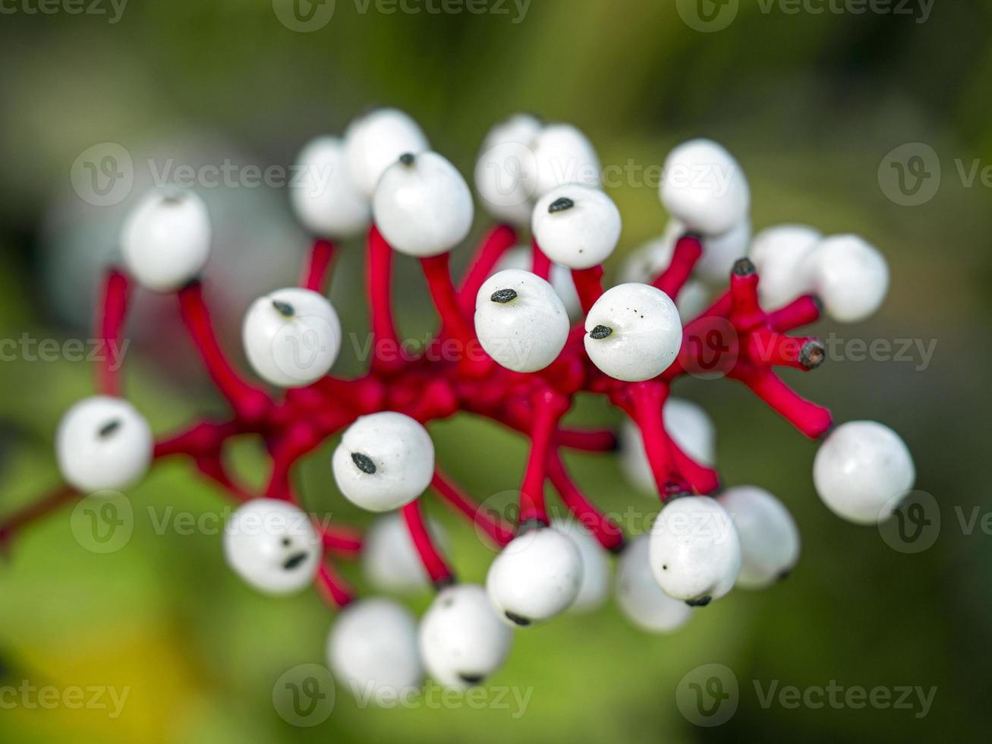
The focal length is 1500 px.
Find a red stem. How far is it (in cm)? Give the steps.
Position in the image: (112, 330)
Edge pixels: (107, 394), (116, 268)
Apparent size = √((116 − 107)² + (394 − 268)²) = 126 px
Actual size ≈ 1.2 cm
Depth = focal length × actual size ÷ apparent size = 1500 × 1.2 ÷ 126 = 14.3 cm
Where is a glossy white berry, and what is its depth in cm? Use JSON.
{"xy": [508, 170], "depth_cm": 13.7}
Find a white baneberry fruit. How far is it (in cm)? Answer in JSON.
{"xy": [694, 550], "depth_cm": 11.6}
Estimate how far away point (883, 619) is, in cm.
20.1
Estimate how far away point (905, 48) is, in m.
0.200
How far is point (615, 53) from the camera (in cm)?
19.9
